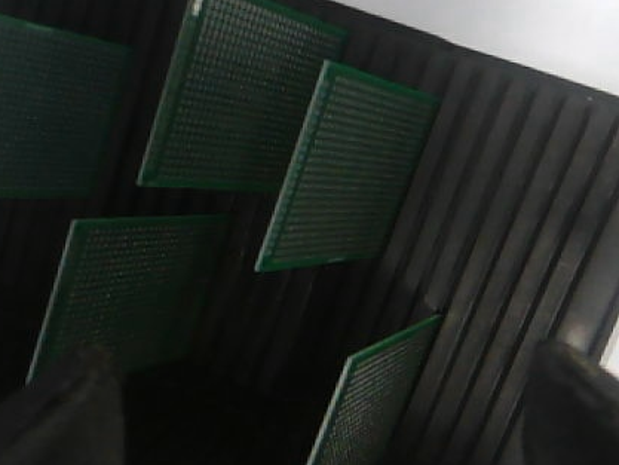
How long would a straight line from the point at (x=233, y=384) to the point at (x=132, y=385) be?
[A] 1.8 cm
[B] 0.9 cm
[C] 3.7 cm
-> [C] 3.7 cm
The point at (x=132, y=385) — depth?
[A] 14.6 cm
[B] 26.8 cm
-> [B] 26.8 cm
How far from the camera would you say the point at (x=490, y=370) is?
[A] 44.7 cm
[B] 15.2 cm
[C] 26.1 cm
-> [C] 26.1 cm
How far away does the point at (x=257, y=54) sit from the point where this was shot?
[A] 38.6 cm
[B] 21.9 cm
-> [B] 21.9 cm
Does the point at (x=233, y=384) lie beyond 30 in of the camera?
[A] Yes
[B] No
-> [B] No
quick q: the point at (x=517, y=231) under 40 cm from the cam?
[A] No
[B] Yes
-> [B] Yes
